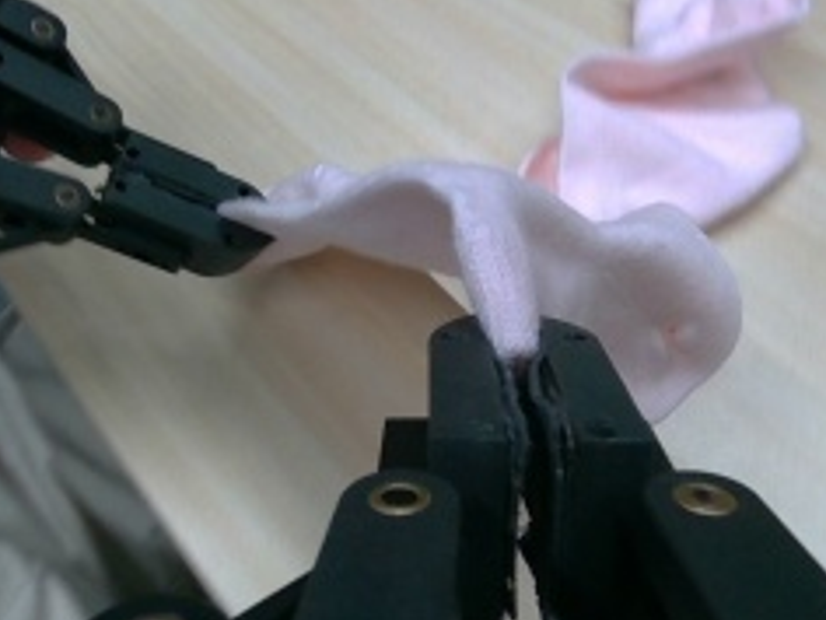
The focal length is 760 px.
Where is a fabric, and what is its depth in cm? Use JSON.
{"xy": [680, 138], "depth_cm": 21.9}
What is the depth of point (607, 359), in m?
0.100
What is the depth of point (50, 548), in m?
0.266
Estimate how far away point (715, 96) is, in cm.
24.2
